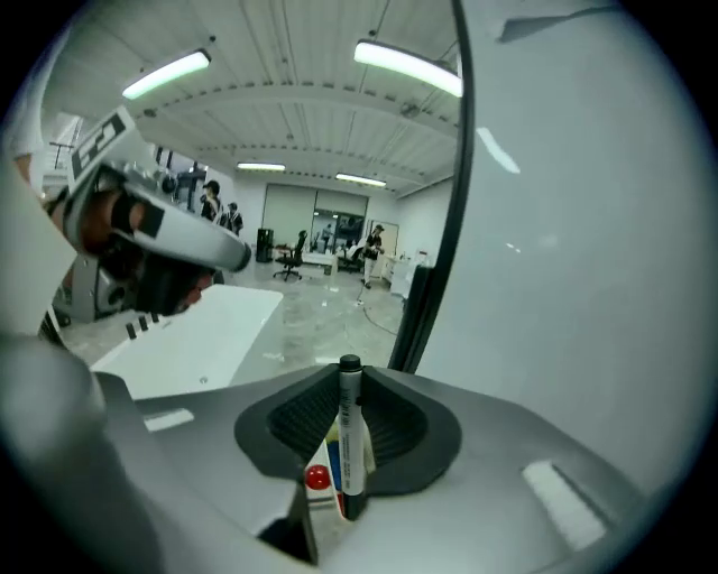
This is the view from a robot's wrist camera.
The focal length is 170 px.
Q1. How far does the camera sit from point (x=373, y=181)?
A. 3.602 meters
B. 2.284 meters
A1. A

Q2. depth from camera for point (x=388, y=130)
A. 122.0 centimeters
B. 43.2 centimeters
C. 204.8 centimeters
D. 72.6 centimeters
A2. C

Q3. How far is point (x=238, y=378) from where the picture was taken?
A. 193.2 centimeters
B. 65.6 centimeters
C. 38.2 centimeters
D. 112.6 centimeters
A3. B

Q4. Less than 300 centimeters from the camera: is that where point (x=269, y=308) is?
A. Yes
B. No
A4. A

